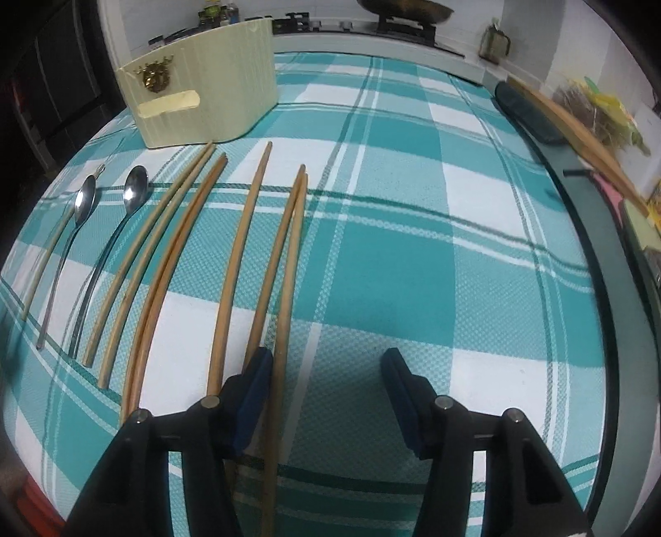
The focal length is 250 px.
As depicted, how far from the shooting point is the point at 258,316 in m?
0.133

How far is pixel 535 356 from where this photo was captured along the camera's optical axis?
0.116m

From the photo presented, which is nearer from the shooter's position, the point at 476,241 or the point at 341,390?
the point at 341,390

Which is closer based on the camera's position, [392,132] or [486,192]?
[486,192]

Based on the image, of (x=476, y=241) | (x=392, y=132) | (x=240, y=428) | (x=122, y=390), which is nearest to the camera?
(x=240, y=428)

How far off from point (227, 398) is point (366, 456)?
7.2 cm

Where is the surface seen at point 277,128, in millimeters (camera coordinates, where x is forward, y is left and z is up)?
(226, 51, 165)

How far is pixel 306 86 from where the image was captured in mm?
292

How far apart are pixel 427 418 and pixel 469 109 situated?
433 millimetres

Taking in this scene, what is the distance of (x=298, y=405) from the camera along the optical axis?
112mm

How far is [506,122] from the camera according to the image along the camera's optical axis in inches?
11.22

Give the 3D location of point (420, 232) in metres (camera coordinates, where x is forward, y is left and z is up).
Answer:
(0.159, -0.063, 0.036)

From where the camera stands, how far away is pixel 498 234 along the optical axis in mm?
160

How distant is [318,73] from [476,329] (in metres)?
0.454

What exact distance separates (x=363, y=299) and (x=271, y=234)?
0.072 metres

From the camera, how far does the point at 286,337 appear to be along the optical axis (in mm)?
127

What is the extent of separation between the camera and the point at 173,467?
3.55 inches
